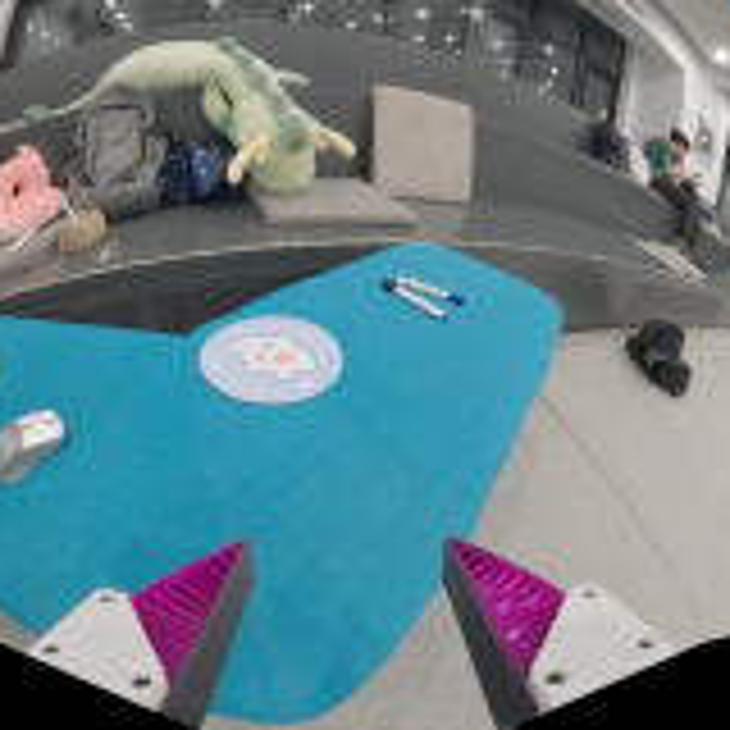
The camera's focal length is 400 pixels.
[request] What's the distance from my viewpoint to the green plush toy at (x=244, y=102)?
a. 451.3 cm b. 44.5 cm c. 208.4 cm d. 96.3 cm
[reply] d
[request] Where along the depth axis is the teal desk mat at (x=298, y=504), counting from the camera?
a. 37.1 cm b. 17.4 cm
[reply] a
[request] Estimate depth: the surface at (x=645, y=184).
a. 165.7 cm b. 379.2 cm c. 250.7 cm d. 573.6 cm
[reply] c
